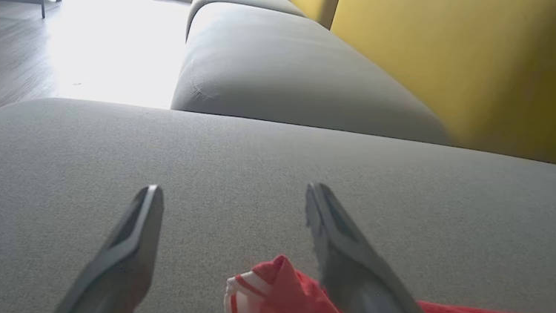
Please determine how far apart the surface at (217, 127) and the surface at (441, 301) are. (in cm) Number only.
30.3
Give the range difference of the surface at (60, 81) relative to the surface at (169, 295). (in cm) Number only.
111.3
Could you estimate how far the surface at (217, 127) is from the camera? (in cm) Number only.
45.7
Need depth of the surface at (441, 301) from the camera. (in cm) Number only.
27.5
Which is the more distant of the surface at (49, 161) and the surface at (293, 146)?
surface at (293, 146)
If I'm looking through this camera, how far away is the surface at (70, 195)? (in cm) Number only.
27.8
